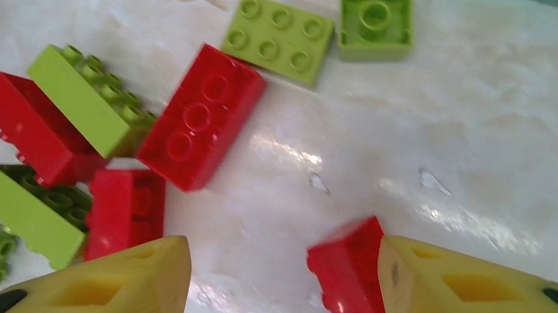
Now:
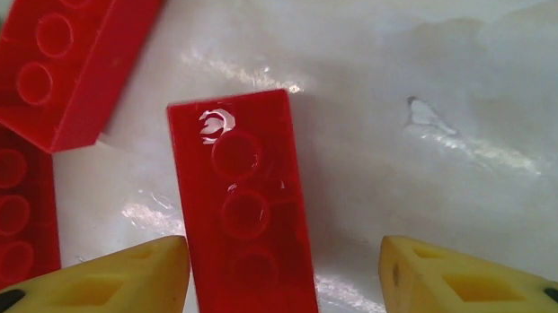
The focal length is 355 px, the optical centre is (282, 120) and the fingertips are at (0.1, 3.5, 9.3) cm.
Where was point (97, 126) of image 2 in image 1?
[208, 177]
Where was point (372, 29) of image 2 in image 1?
[396, 123]
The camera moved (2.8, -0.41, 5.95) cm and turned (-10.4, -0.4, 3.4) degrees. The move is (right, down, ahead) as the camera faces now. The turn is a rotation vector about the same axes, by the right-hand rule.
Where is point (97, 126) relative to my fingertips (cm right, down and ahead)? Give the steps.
Match in image 1: (208, 177)
Lens distortion: small
Without the rotation = (208, 177) rotated by (10.4, 0.4, -3.4) degrees = (213, 116)
Disparity in x = 213 - 97 = 116 px
Pixels from centre = 213 - 282 = -69 px
Depth = (focal length · move right - pixels from centre · move ahead) / disparity = (355 · 2.8 - (-69) · 5.95) / 116 = (994 - (-410.55)) / 116 = 1404.55 / 116 = 12.1 cm
Right of the camera = (x - centre x) · depth / focal length = (97 - 282) · 12.1 / 355 = -6.3 cm
Down from the camera = (y - centre y) · depth / focal length = (126 - 120) · 12.1 / 355 = 0.2 cm
From the fingertips = (right, down, depth) - fingertips = (-6.3, 0.2, 12.1) - (0.1, 3.5, 9.3) = (-6.4, -3.3, 2.8) cm
Would the fingertips close on that exact spot? no
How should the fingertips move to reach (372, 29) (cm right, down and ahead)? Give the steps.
Match in image 1: (396, 123)
Lens distortion: small
Without the rotation = (396, 123) rotated by (10.4, 0.4, -3.4) degrees = (399, 51)
Disparity in x = 399 - 372 = 27 px
Pixels from centre = 399 - 282 = 117 px
Depth = (focal length · move right - pixels from centre · move ahead) / disparity = (355 · 2.8 - 117 · 5.95) / 27 = (994 - 696.15) / 27 = 297.85 / 27 = 11.0 cm
Right of the camera = (x - centre x) · depth / focal length = (372 - 282) · 11.0 / 355 = 2.8 cm
Down from the camera = (y - centre y) · depth / focal length = (29 - 120) · 11.0 / 355 = -2.8 cm
From the fingertips = (right, down, depth) - fingertips = (2.8, -2.8, 11.0) - (0.1, 3.5, 9.3) = (2.7, -6.3, 1.7) cm
Would the fingertips close on that exact spot? no
